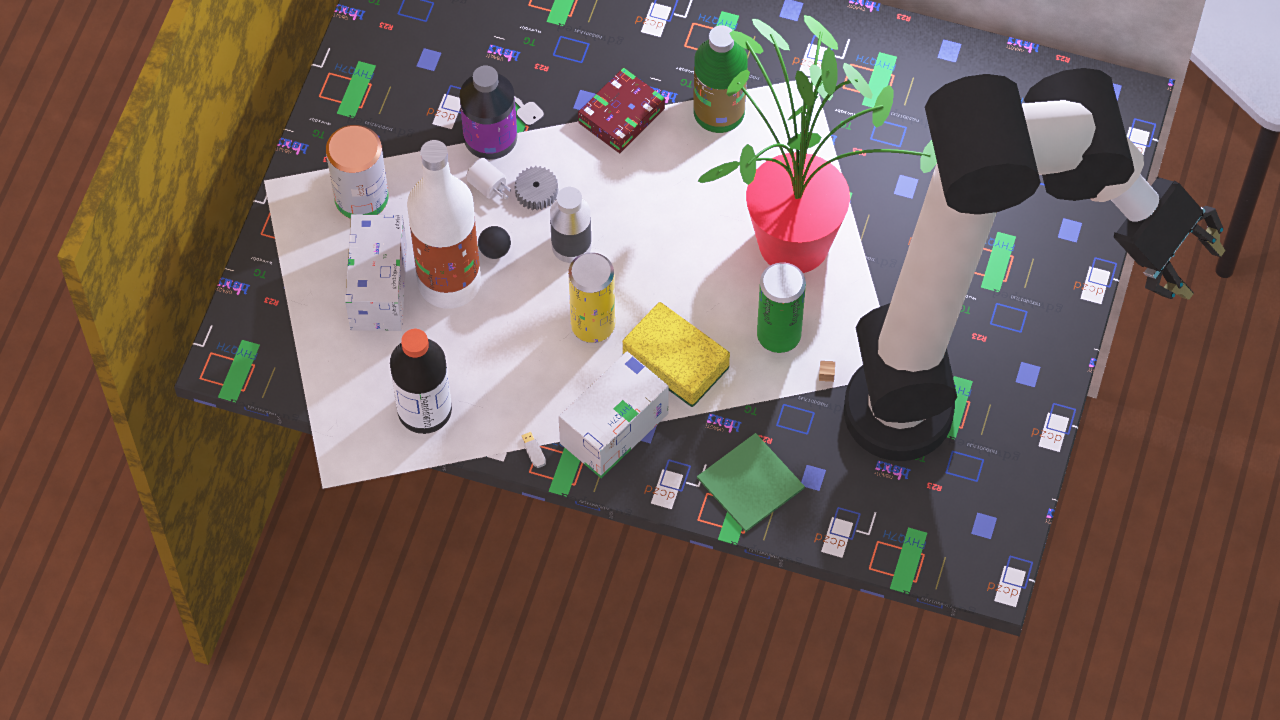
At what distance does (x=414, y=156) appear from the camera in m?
3.918

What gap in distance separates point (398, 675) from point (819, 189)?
1189 millimetres

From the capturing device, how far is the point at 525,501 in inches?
185.51

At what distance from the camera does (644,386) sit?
12.104 ft

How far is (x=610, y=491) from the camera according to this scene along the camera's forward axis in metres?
3.710

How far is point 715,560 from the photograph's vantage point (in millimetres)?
4667

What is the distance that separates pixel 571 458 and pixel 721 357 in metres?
0.212

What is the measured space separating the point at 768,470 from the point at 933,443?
194 millimetres

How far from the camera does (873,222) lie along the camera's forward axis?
3874 mm

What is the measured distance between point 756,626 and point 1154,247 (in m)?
1.304

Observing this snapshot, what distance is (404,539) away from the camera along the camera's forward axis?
4.685m

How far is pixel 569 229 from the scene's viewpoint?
3777 millimetres

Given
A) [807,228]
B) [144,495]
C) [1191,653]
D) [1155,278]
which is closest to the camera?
[1155,278]

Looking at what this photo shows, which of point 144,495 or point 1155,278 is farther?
point 144,495

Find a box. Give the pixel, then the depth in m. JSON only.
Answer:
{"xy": [621, 110], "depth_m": 3.914}

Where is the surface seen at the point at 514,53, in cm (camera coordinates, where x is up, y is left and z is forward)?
(38.2, 15.7, 398.7)

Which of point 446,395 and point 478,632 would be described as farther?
point 478,632

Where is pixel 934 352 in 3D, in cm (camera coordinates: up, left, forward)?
(0.8, -32.7, 354.5)
